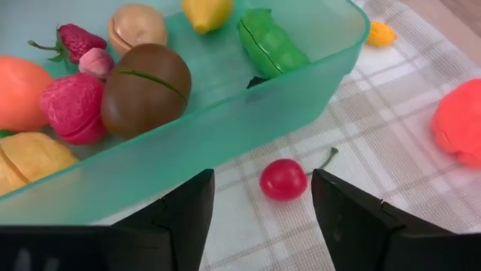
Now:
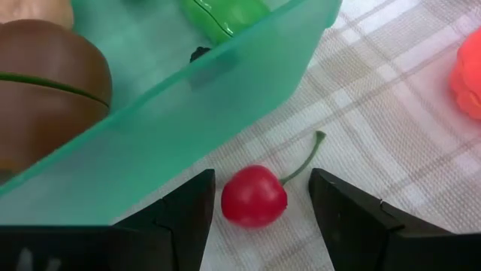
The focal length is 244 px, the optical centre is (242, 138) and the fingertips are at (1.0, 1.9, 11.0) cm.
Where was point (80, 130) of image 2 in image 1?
[170, 116]
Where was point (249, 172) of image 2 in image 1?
[283, 162]
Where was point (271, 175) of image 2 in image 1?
[298, 166]
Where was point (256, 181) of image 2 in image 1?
[287, 169]
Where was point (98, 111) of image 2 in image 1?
[182, 105]
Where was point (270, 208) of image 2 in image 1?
[295, 188]
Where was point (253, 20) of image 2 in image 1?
[297, 65]
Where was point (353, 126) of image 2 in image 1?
[359, 148]
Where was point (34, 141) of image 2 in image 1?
[140, 119]
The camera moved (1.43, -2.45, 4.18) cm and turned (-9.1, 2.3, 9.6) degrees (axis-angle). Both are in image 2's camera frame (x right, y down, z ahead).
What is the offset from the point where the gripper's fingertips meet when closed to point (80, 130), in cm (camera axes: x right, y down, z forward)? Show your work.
In image 1: (170, 116)
Lens distortion: small
With the camera's turn undone = (170, 116) rotated by (9.1, -2.3, -9.6) degrees = (151, 89)
Disparity in x = 151 − 80 = 71 px
Pixels from centre = 151 − 242 = -91 px
Depth = (focal length × move right − pixels from centre × move ahead) / disparity = (244 × 1.43 − (-91) × 4.18) / 71 = (348.92 − (-380.38)) / 71 = 729.3 / 71 = 10.3 cm
Right of the camera = (x − centre x) × depth / focal length = (80 − 242) × 10.3 / 244 = -6.8 cm
Down from the camera = (y − centre y) × depth / focal length = (130 − 138) × 10.3 / 244 = -0.3 cm
Offset = (right, down, depth) − fingertips = (-6.8, -0.3, 10.3) − (1.0, 1.9, 11.0) = (-7.8, -2.2, -0.7) cm
Between the fingers? no
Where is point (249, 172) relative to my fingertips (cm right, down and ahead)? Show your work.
In image 1: (283, 162)
Lens distortion: small
With the camera's turn undone = (283, 162) rotated by (9.1, -2.3, -9.6) degrees = (273, 117)
Disparity in y = 117 − 172 = -55 px
Pixels from centre = 117 − 138 = -21 px
Depth = (focal length × move down − pixels from centre × move ahead) / disparity = (244 × (-2.45) − (-21) × 4.18) / (-55) = (-597.8 − (-87.78)) / (-55) = -510.02 / (-55) = 9.3 cm
Right of the camera = (x − centre x) × depth / focal length = (249 − 242) × 9.3 / 244 = 0.3 cm
Down from the camera = (y − centre y) × depth / focal length = (172 − 138) × 9.3 / 244 = 1.3 cm
Offset = (right, down, depth) − fingertips = (0.3, 1.3, 9.3) − (1.0, 1.9, 11.0) = (-0.7, -0.6, -1.7) cm
Between the fingers? maybe
